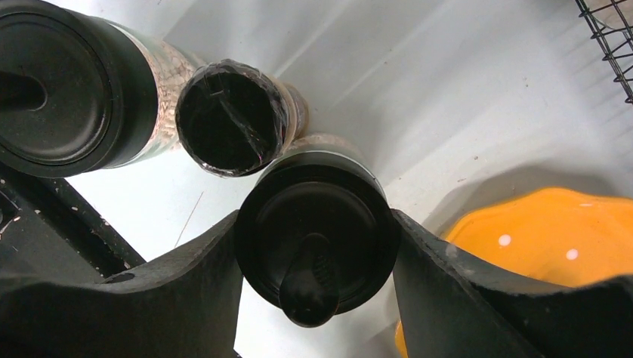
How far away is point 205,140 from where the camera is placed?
11.7 centimetres

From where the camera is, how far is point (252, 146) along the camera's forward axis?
0.116m

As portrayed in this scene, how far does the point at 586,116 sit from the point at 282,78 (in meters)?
0.200

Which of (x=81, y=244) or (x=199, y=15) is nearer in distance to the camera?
(x=199, y=15)

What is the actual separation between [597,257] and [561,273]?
0.025 metres

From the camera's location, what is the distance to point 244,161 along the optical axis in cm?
11.8

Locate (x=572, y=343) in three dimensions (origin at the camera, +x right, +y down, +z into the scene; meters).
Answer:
(0.036, 0.023, 0.044)

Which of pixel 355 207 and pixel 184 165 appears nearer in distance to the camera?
pixel 355 207

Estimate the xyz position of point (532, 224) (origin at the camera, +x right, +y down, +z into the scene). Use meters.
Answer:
(0.145, 0.031, 0.215)

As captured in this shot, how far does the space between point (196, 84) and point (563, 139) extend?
228mm

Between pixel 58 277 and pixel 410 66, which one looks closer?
pixel 410 66

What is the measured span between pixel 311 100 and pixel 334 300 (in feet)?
0.496

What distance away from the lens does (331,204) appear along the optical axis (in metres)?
0.113

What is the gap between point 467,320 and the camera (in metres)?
0.068

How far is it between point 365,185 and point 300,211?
25 mm

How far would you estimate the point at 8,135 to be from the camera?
115mm

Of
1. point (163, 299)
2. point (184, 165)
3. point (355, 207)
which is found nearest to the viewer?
point (163, 299)

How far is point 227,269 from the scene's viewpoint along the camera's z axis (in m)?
0.110

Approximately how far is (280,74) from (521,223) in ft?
0.620

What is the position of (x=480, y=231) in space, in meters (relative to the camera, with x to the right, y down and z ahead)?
(0.112, 0.036, 0.218)

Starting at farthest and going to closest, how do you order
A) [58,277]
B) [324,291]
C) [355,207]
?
[58,277], [355,207], [324,291]

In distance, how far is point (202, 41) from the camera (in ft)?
0.689

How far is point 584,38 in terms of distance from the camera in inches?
7.79
